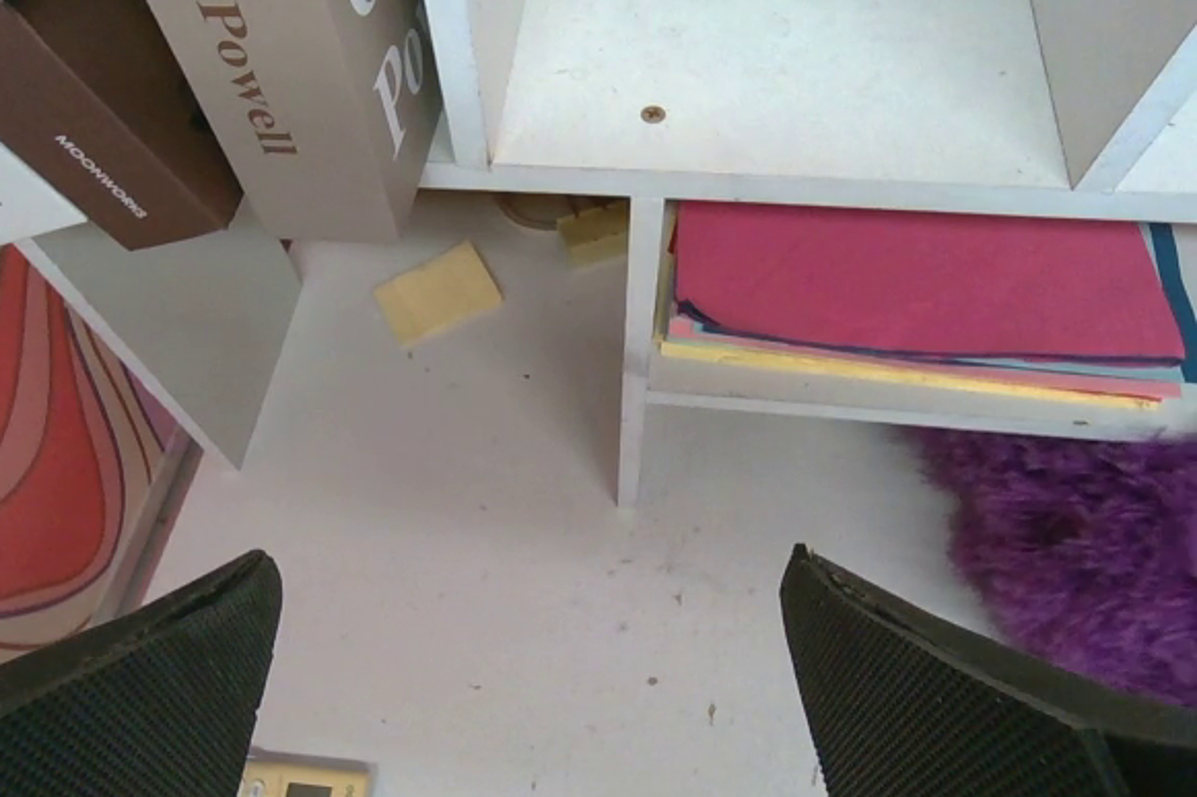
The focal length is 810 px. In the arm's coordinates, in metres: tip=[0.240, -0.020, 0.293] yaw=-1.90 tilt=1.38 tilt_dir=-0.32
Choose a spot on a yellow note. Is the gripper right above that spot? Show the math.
Yellow note: at (448, 289)
Going straight down, the gripper lands at: (574, 786)
Gap right in the picture: about -0.077 m
Gap up in the picture: about 0.313 m
Picture right, in the arm's axes = (cos(yaw), sin(yaw)) = (cos(-1.90), sin(-1.90)) = (-0.323, -0.946)
Picture up, in the arm's axes = (-sin(yaw), cos(yaw)) = (0.946, -0.323)
Move = gap right * picture right + gap up * picture up = -0.077 * (-0.323, -0.946) + 0.313 * (0.946, -0.323) = (0.321, -0.028) m
New position = tip + move = (0.240, -0.020) + (0.321, -0.028) = (0.561, -0.048) m
Distance to move = sqrt(0.321^2 + (-0.028)^2) = 0.322 m
Lined up (within 0.02 m)? 0.322 >= 0.02, so no
